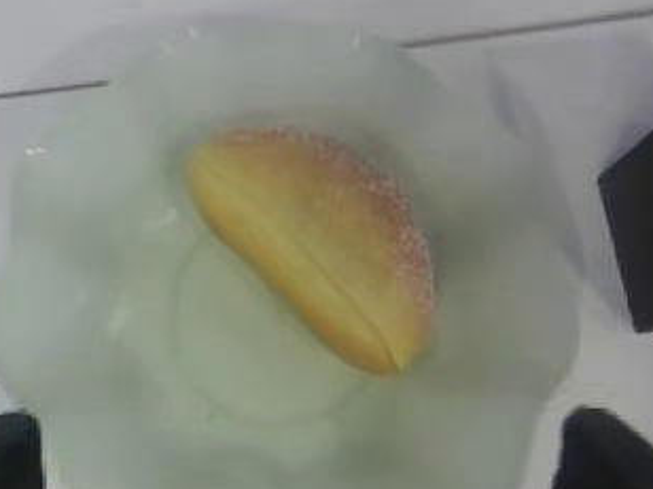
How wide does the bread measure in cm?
6.1cm

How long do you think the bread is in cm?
11.1cm

